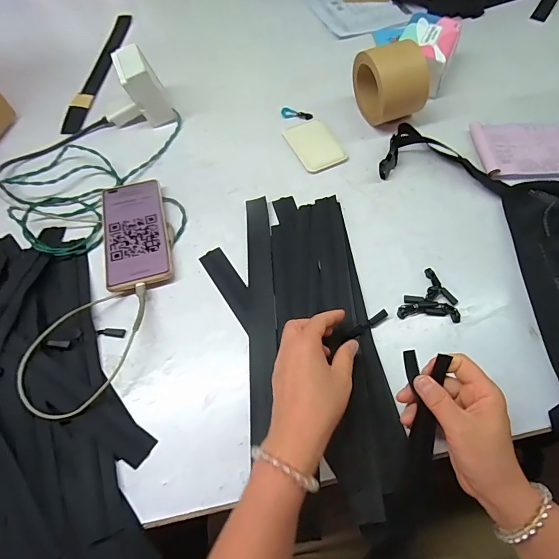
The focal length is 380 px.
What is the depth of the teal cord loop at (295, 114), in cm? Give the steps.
Edges: (281, 109), (313, 118)
True size across the view ≈ 5.5 cm
Size in the image = √((313 - 281)² + (118 - 109)²) = 33 px
Depth = focal length × true size / size in the image = 380 × 5.5 / 33 = 63.3 cm
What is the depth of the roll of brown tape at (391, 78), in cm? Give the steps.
Edges: (353, 91), (429, 70)
True size across the view ≈ 12.1 cm
Size in the image = √((429 - 353)² + (91 - 70)²) = 79 px
Depth = focal length × true size / size in the image = 380 × 12.1 / 79 = 58.2 cm
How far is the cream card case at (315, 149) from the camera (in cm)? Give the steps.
Edges: (300, 124), (329, 168)
True size across the view ≈ 8.2 cm
Size in the image = √((329 - 300)² + (168 - 124)²) = 53 px
Depth = focal length × true size / size in the image = 380 × 8.2 / 53 = 58.8 cm
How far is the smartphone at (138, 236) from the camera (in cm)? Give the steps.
Edges: (118, 187), (131, 290)
True size across the view ≈ 13.8 cm
Size in the image = √((131 - 118)² + (290 - 187)²) = 104 px
Depth = focal length × true size / size in the image = 380 × 13.8 / 104 = 50.4 cm
